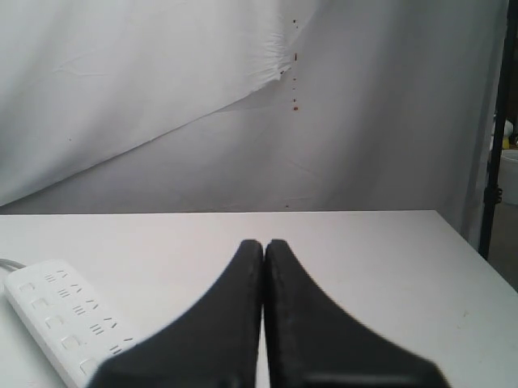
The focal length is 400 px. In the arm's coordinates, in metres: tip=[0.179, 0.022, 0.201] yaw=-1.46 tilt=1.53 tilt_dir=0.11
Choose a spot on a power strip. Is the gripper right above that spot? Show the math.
Power strip: at (78, 331)
Going straight down, the gripper lands: below the picture
Gap right in the picture ≈ -0.180 m
Gap up in the picture ≈ 0.212 m
Picture right, in the arm's axes = (cos(yaw), sin(yaw)) = (cos(-1.46), sin(-1.46)) = (0.111, -0.994)
Picture up, in the arm's axes = (-sin(yaw), cos(yaw)) = (0.994, 0.111)
Move = gap right × picture right + gap up × picture up = -0.180 × (0.111, -0.994) + 0.212 × (0.994, 0.111) = (0.191, 0.202) m
Goal = tip + move = (0.179, 0.022) + (0.191, 0.202) = (0.370, 0.224) m
Length of the move = √(0.191² + 0.202²) = 0.278 m
Lined up (within 0.02 m)? 0.278 ≥ 0.02, so no
